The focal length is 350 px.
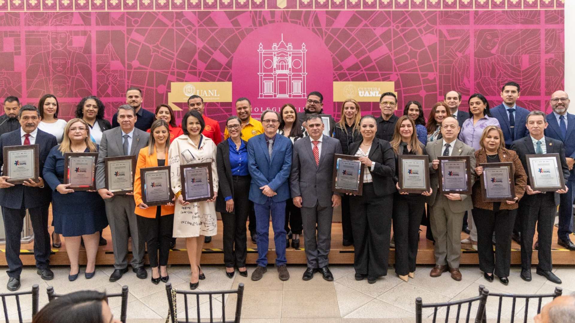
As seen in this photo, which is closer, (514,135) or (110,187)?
(110,187)

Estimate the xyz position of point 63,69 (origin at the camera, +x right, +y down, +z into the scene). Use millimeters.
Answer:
(-4033, -1652, 6281)

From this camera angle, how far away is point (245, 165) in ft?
12.5

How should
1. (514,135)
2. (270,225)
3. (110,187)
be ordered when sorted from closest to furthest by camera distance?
(110,187) < (514,135) < (270,225)

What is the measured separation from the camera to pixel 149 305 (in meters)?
3.35

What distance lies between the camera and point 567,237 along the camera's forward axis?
424cm

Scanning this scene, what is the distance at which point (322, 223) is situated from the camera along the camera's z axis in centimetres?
386

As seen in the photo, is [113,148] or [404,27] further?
[404,27]

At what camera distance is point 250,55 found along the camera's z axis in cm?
629

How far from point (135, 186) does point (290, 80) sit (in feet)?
12.0

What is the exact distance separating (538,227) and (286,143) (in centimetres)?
298

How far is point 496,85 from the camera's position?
20.5 ft

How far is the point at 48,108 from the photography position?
13.7 feet

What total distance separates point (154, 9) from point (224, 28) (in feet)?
4.23

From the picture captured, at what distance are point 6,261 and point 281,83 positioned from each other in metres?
4.67

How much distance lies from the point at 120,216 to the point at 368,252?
2.77 metres

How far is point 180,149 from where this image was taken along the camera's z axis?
3.61 m

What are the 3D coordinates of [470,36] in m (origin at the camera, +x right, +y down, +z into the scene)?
(3.24, -2.20, 6.17)

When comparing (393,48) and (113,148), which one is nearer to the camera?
(113,148)

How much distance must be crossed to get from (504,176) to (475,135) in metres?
0.80

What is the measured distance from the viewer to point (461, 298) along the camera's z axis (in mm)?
3455

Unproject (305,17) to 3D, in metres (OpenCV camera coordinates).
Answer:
(0.33, -2.56, 6.19)

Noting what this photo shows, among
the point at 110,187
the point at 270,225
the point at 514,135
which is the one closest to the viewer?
the point at 110,187
